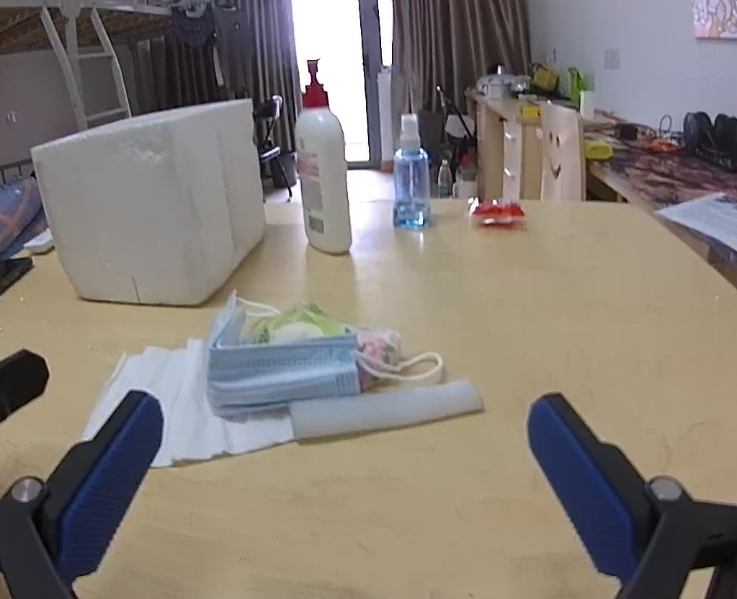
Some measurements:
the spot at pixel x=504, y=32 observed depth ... 2.952m
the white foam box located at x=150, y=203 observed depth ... 0.317m
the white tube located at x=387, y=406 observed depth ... 0.241m
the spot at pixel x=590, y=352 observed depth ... 0.283m
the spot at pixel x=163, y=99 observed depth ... 3.513m
